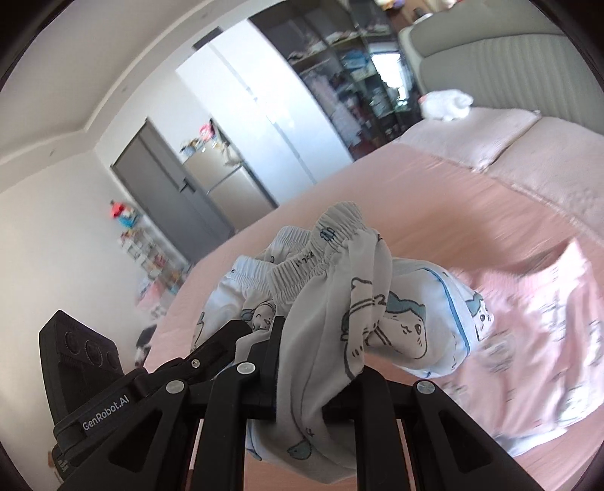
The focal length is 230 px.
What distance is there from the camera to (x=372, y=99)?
1487 millimetres

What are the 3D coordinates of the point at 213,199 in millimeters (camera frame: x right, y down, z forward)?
(-818, -614, 2062)

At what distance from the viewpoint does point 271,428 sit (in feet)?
0.239

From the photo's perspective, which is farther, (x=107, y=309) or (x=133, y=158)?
(x=133, y=158)

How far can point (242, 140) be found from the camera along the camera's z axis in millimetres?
1666

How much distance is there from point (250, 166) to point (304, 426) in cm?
197.5

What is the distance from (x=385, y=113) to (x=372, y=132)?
210mm

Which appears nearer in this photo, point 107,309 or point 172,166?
point 107,309

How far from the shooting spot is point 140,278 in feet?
6.836

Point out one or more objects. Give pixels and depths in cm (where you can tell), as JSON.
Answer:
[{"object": "pillows", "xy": [490, 132]}, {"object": "grey door", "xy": [165, 185], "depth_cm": 228.0}, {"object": "pink printed garment", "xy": [547, 340]}]

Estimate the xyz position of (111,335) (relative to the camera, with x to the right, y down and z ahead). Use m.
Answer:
(-1.658, 0.634, 1.488)

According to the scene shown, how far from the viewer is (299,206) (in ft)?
3.476

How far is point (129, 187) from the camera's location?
2243 mm

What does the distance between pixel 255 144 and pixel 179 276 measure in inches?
68.51

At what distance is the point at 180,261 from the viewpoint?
8.752 ft

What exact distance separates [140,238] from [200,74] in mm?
1917

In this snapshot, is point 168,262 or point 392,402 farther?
point 168,262

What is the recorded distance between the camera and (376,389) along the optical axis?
0.068 m
